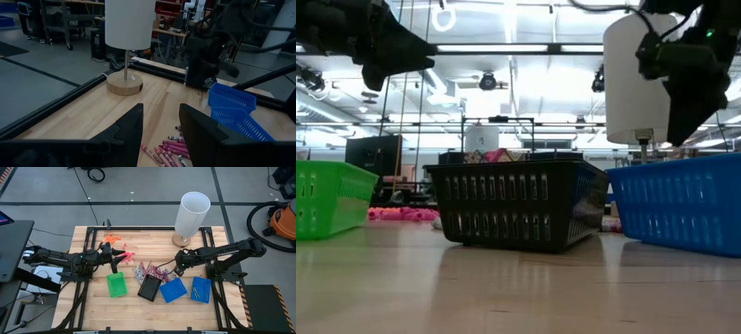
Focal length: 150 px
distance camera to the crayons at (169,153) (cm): 34.9
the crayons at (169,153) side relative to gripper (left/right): right
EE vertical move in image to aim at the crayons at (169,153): down
